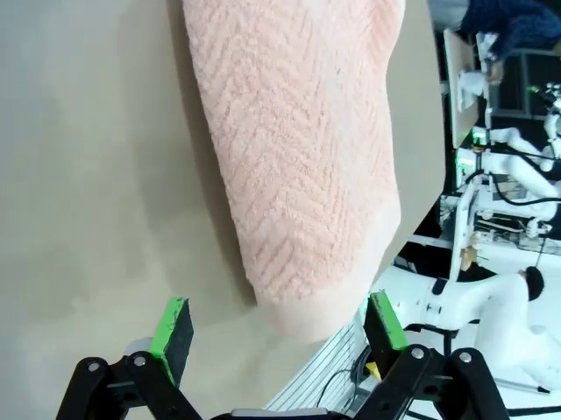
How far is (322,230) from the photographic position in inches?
7.33

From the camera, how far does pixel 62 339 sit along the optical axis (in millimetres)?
131

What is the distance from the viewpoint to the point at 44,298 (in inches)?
4.87

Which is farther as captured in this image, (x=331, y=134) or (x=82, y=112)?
(x=331, y=134)

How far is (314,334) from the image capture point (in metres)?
0.199

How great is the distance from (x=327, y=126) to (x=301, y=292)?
0.098 m

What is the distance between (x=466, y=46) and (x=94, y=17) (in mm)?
2178

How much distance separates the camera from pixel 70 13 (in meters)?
0.112

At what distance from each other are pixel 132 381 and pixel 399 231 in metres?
0.461

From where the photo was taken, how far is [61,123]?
4.86 inches

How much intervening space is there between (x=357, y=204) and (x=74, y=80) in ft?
0.615

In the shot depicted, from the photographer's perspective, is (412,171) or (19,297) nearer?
(19,297)

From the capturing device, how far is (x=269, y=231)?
0.173 meters

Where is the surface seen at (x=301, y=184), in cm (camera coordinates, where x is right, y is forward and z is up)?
(1.2, 17.3, 1.7)

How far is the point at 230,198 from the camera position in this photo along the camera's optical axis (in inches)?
6.95

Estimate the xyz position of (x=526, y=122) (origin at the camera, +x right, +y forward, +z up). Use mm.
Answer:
(3185, 3098, 1204)

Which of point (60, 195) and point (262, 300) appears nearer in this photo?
point (60, 195)

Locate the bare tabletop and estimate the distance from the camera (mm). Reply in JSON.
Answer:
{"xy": [88, 175], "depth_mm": 139}
